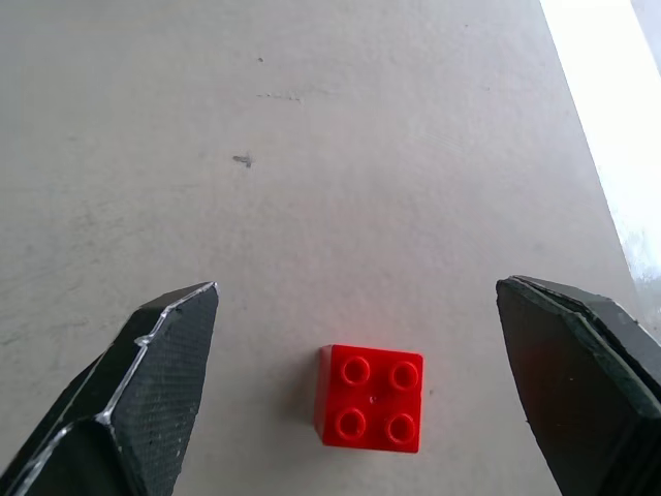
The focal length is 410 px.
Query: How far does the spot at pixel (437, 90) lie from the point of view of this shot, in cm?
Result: 19.6cm
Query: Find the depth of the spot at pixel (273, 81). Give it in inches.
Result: 7.3in
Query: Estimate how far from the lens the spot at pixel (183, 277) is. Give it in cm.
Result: 16.0cm
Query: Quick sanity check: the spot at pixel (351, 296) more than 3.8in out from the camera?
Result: Yes
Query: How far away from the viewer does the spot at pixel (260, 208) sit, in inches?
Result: 6.7in
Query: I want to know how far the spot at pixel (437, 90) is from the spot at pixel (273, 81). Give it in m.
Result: 0.080m
